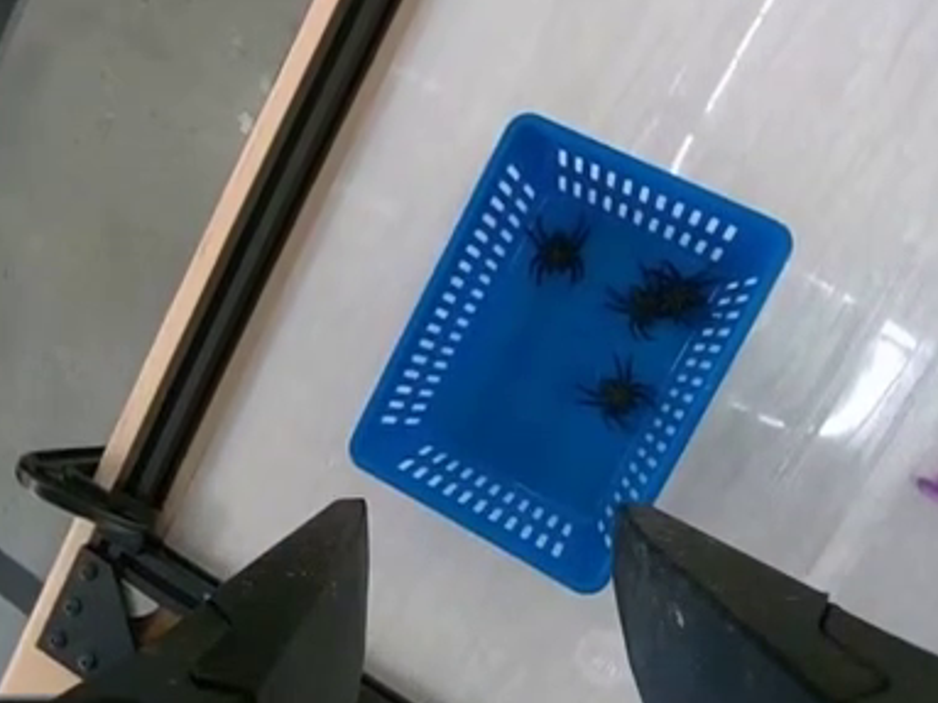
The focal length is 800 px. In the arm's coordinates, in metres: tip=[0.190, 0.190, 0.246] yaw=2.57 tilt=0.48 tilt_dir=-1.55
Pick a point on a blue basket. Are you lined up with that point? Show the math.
Blue basket: at (569, 349)
Going straight down, the gripper lands at: (605, 463)
Offset right in the picture: about -0.014 m
Offset up in the picture: about 0.050 m
Picture right, in the arm's axes = (cos(yaw), sin(yaw)) = (cos(2.57), sin(2.57)) = (-0.841, 0.541)
Picture up, in the arm's axes = (-sin(yaw), cos(yaw)) = (-0.541, -0.841)
Move = offset right * picture right + offset up * picture up = -0.014 * (-0.841, 0.541) + 0.050 * (-0.541, -0.841) = (-0.015, -0.050) m
Goal = tip + move = (0.190, 0.190) + (-0.015, -0.050) = (0.175, 0.140) m
Distance to move = sqrt((-0.015)^2 + (-0.050)^2) = 0.052 m
Lined up (within 0.02 m)? 0.052 >= 0.02, so no
